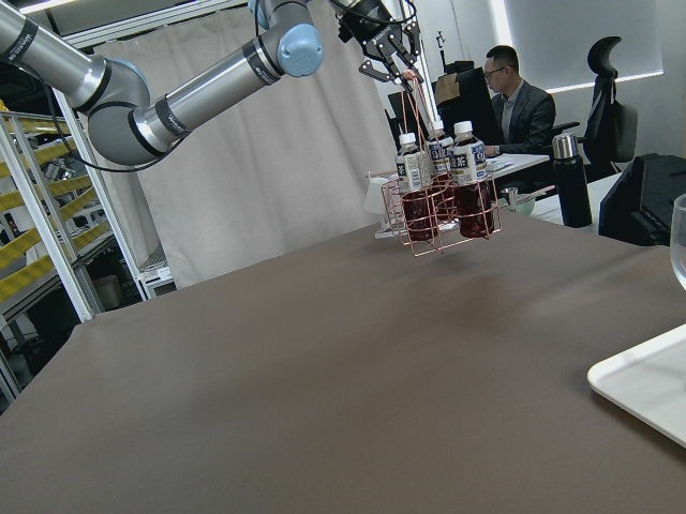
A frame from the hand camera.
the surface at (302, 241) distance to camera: 213 centimetres.
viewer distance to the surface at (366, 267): 118 centimetres.
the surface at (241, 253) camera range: 209 centimetres.
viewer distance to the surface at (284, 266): 141 centimetres.
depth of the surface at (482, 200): 87 centimetres.
